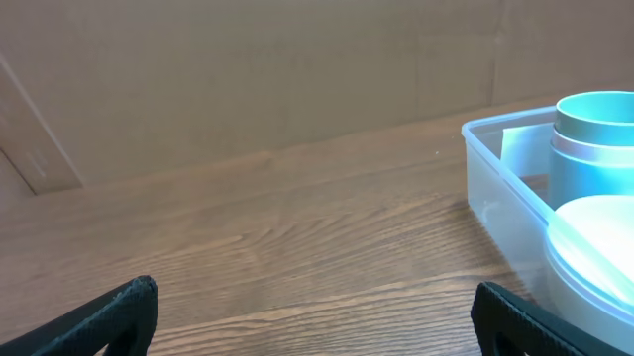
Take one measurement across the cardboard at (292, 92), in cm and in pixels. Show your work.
Real span: about 96.3 cm
Endpoints: (27, 92), (568, 92)
Span in pixels = 568 - 27 = 541 px
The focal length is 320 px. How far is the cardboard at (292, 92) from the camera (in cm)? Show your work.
Distance = focal length * real span / span in pixels = 320 * 96.3 / 541 = 57.0 cm
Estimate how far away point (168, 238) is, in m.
0.424
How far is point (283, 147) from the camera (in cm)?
61.7
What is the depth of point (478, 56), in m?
0.570
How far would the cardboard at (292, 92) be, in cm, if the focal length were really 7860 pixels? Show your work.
Distance = focal length * real span / span in pixels = 7860 * 96.3 / 541 = 1399.1 cm
